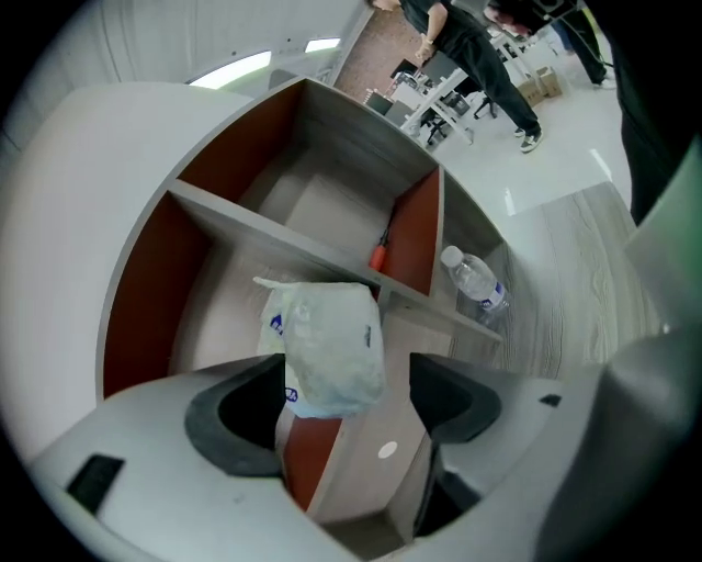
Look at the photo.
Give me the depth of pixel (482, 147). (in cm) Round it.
143
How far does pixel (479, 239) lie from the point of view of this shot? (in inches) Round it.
14
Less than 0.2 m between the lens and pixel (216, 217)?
Yes.
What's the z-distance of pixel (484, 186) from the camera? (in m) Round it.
1.34
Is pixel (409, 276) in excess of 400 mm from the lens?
No.
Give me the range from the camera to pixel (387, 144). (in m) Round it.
0.24
